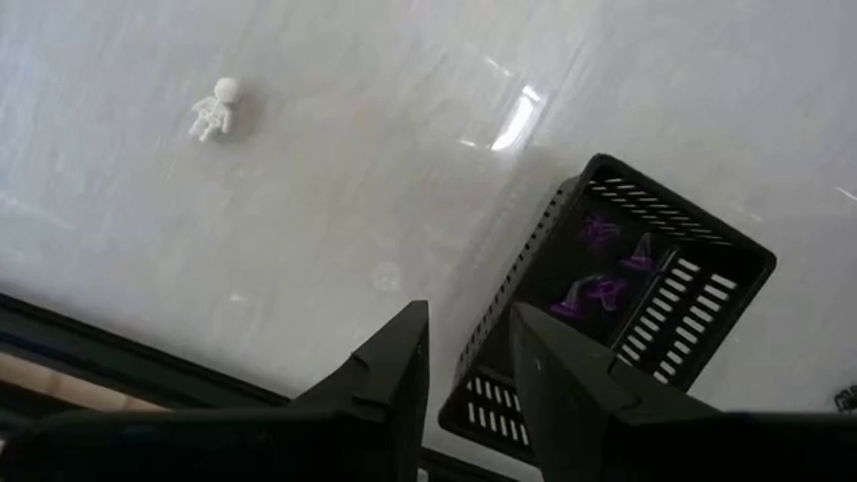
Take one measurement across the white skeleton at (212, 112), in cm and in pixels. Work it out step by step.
Actual size ~ 3.3 cm
Edge pixels: (203, 140), (223, 78)
Size in the image = sqrt((223 - 203)**2 + (140 - 78)**2) = 65 px
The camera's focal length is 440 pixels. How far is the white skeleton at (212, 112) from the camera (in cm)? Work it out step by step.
Distance = focal length * actual size / size in the image = 440 * 3.3 / 65 = 22.3 cm
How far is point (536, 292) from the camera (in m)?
0.26
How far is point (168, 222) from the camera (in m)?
0.24
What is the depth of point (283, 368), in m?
0.27
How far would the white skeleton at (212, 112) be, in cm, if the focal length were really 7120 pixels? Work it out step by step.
Distance = focal length * actual size / size in the image = 7120 * 3.3 / 65 = 361.5 cm
